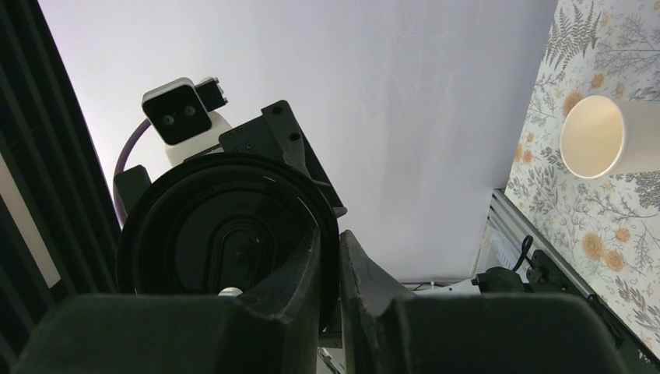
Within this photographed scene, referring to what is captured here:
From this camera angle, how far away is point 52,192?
1.881 meters

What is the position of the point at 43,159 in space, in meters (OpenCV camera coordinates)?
(-1.693, -0.184, 1.943)

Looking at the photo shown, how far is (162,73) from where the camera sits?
26.26 inches

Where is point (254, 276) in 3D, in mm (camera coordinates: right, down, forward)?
(-35, 38, 148)

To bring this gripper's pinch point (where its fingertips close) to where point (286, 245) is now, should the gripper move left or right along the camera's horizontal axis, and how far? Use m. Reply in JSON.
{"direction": "left", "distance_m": 0.020}

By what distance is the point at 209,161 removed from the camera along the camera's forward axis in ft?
0.458

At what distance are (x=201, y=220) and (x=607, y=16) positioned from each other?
60.5 cm

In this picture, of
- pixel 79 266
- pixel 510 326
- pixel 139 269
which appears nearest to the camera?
pixel 510 326

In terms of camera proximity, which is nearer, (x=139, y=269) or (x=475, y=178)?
(x=139, y=269)

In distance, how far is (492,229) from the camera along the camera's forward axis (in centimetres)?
79.9

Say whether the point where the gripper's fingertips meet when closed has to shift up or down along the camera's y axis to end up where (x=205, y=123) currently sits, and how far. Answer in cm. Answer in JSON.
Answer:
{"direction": "up", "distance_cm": 7.4}

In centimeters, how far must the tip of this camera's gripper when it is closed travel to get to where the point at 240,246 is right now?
4.1

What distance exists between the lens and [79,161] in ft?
6.783

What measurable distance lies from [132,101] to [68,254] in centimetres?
186.5

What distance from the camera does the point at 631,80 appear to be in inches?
16.91

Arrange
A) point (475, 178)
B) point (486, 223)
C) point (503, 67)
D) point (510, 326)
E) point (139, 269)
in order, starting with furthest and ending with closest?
1. point (486, 223)
2. point (475, 178)
3. point (503, 67)
4. point (139, 269)
5. point (510, 326)

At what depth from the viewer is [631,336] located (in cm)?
43.4

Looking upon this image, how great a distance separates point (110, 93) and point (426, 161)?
0.688 metres

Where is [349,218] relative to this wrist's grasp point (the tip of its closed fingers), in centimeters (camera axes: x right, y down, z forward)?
(4.0, 5.0, 68.0)

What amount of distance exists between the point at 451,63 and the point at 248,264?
25.28 inches

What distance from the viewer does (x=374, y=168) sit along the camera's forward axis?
2.514 feet

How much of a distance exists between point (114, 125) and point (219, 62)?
279 millimetres

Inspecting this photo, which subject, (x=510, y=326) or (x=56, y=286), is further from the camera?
(x=56, y=286)

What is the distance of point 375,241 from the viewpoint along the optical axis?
864 mm

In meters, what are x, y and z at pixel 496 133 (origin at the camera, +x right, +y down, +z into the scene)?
(0.356, -0.124, 0.728)

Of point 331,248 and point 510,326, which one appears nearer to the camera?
point 510,326

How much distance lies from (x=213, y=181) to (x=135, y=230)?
0.036 meters
